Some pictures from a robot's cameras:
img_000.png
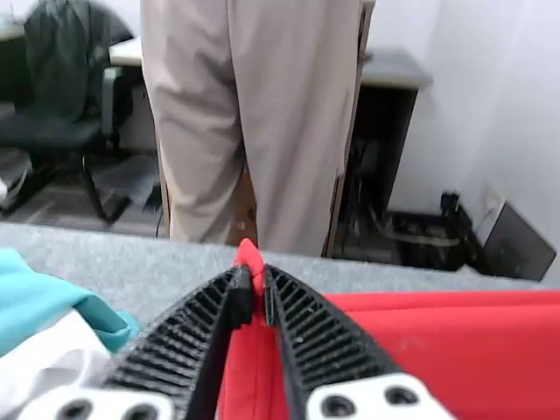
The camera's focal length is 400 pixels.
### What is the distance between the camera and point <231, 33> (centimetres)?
~58.0 cm

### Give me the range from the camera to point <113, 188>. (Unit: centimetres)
~161.9 cm

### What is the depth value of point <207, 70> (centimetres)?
~60.2 cm

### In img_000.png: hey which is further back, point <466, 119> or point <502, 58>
Point <466, 119>

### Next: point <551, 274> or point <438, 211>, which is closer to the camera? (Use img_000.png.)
Point <551, 274>

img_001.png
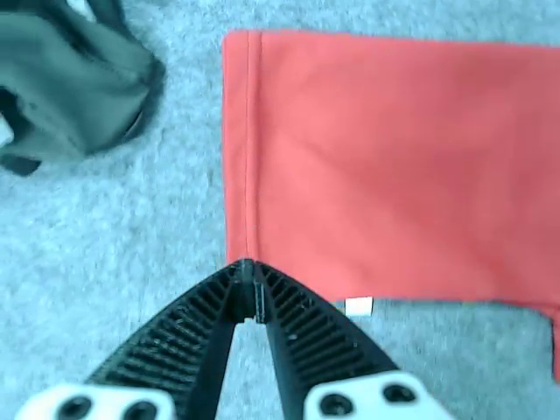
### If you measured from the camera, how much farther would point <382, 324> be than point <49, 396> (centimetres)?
~15.1 cm

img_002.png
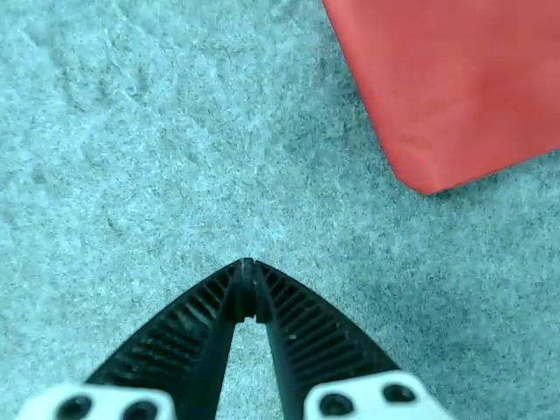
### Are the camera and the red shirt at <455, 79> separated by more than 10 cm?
Yes

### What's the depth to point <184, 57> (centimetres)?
~19.0 cm

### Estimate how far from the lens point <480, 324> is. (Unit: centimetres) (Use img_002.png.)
~19.3 cm

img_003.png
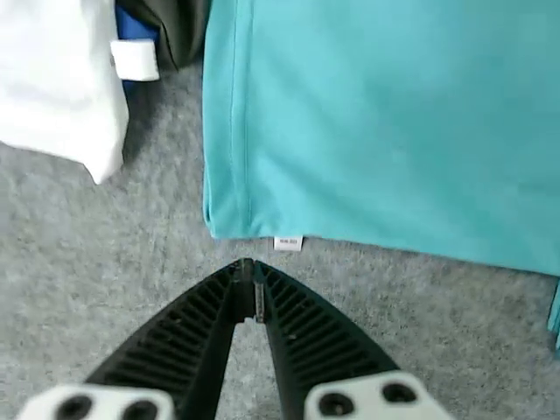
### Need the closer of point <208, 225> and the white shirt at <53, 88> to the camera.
The white shirt at <53, 88>

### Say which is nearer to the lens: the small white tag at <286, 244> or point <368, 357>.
Point <368, 357>

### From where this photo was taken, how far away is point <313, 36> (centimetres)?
~17.4 cm

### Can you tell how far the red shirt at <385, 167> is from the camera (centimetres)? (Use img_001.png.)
~22.0 cm

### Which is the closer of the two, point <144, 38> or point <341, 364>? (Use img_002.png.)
Point <341, 364>

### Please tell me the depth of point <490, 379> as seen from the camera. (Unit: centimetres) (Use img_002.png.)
~19.4 cm

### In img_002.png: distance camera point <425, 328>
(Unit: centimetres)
~19.4 cm

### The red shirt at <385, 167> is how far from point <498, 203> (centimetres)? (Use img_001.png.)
~6.4 cm

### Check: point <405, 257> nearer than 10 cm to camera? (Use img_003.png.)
No

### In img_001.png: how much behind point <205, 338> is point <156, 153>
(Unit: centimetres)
~13.2 cm

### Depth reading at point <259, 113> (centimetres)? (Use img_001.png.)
~21.6 cm

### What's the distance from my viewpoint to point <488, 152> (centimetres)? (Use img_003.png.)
~18.9 cm

